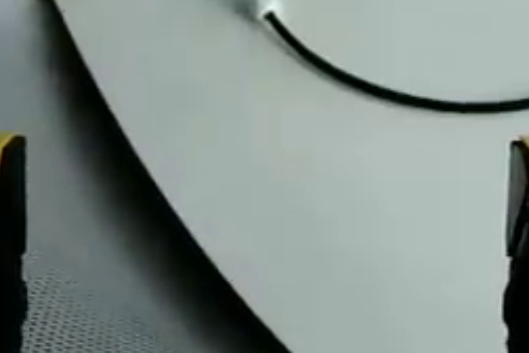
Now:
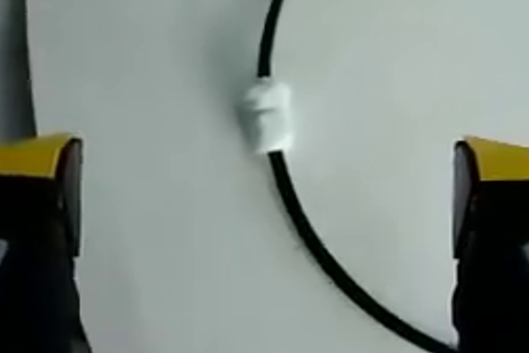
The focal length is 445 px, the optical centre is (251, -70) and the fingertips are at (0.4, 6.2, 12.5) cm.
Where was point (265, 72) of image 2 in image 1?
out of view
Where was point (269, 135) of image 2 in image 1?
[262, 3]
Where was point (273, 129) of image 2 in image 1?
out of view
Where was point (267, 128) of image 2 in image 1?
[259, 0]
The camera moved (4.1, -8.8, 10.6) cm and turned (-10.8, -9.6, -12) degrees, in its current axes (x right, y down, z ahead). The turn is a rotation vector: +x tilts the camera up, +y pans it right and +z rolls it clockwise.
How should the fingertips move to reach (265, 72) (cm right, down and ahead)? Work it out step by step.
In image 1: out of view, so can't triangulate
Estimated depth ≈ 19.8 cm
Right of the camera ≈ 0.7 cm
Down from the camera ≈ 6.5 cm
From the fingertips = (right, down, depth) − fingertips = (0.7, 6.5, 19.8) − (0.4, 6.2, 12.5) = (0.3, 0.3, 7.3) cm
Between the fingers? no
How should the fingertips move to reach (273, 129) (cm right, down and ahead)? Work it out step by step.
In image 1: out of view, so can't triangulate
Estimated depth ≈ 17.8 cm
Right of the camera ≈ 1.0 cm
Down from the camera ≈ 8.5 cm
From the fingertips = (right, down, depth) − fingertips = (1.0, 8.5, 17.8) − (0.4, 6.2, 12.5) = (0.6, 2.3, 5.3) cm
Between the fingers? no
